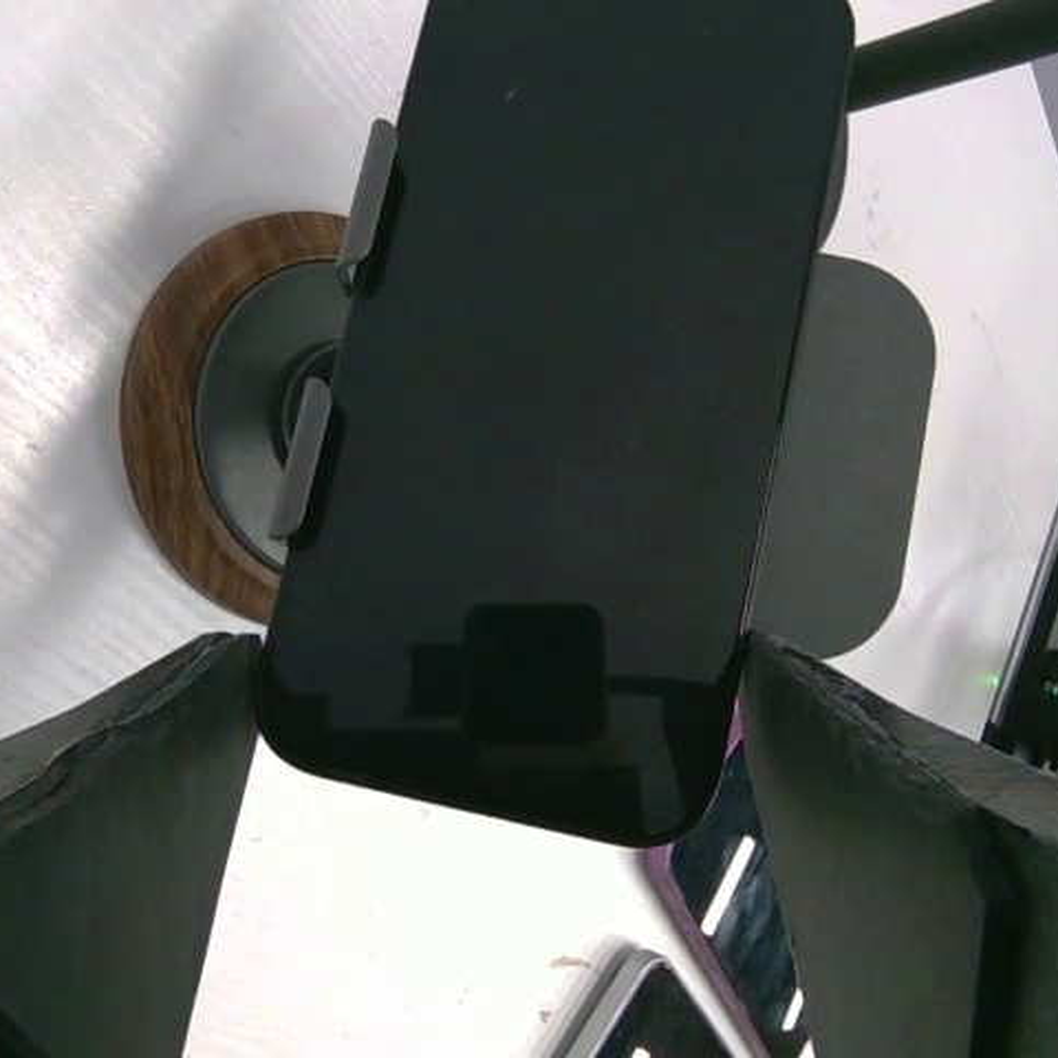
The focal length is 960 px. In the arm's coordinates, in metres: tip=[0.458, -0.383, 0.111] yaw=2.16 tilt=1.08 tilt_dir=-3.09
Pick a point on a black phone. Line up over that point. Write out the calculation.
Black phone: at (501, 677)
Going straight down, the gripper lands at: (495, 657)
Error right in the picture ≈ -0.002 m
Error up in the picture ≈ -0.002 m
Picture right, in the arm's axes = (cos(yaw), sin(yaw)) = (cos(2.16), sin(2.16)) = (-0.556, 0.831)
Picture up, in the arm's axes = (-sin(yaw), cos(yaw)) = (-0.831, -0.556)
Move = error right × picture right + error up × picture up = -0.002 × (-0.556, 0.831) + (-0.002) × (-0.831, -0.556) = (0.003, -0.001) m
New position = tip + move = (0.458, -0.383) + (0.003, -0.001) = (0.461, -0.384) m
Length of the move = √(0.003² + (-0.001)²) = 0.003 m
Already lined up (within 0.02 m)? 0.003 < 0.02, so yes
